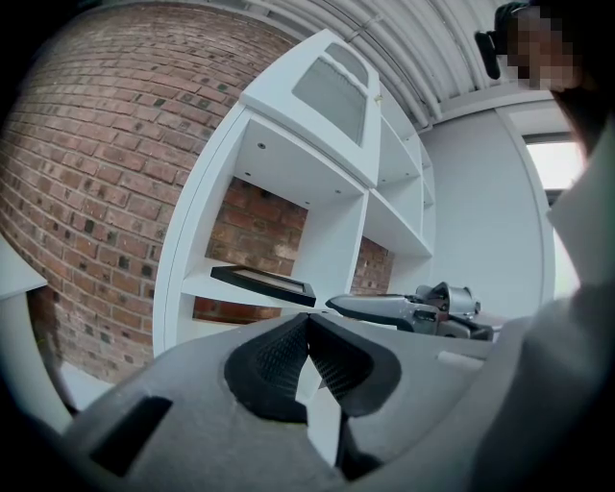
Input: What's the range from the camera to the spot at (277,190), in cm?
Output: ~38.7 centimeters
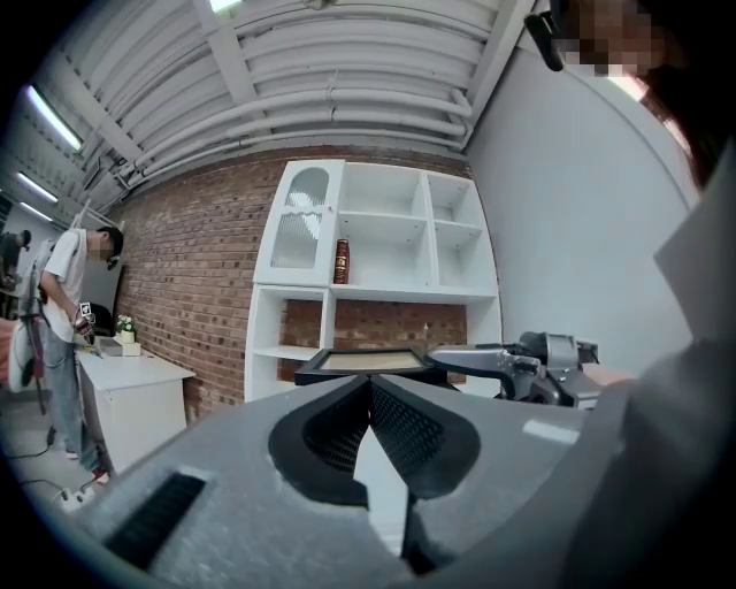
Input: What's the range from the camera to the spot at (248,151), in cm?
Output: ~115.0 centimeters
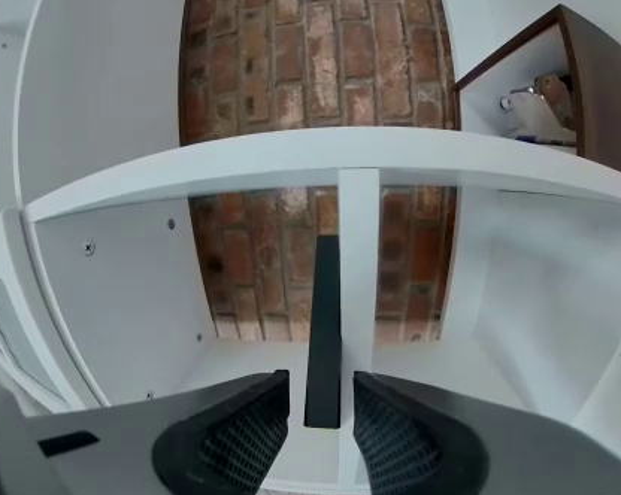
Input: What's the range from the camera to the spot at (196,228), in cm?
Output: ~41.3 centimeters
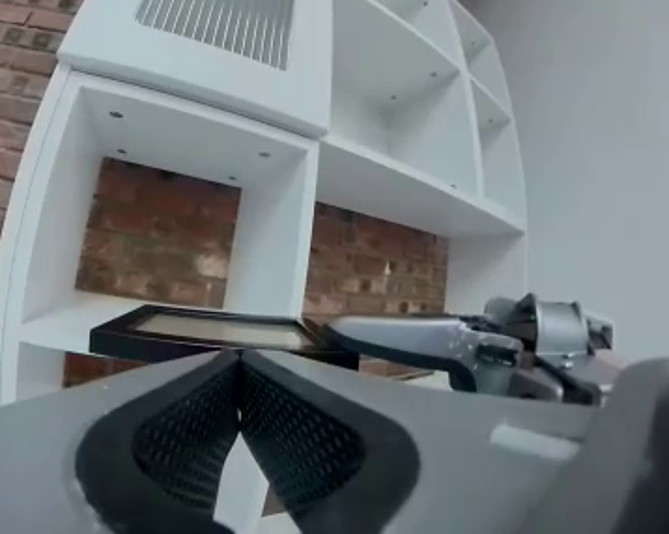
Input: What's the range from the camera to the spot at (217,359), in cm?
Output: ~9.8 centimeters
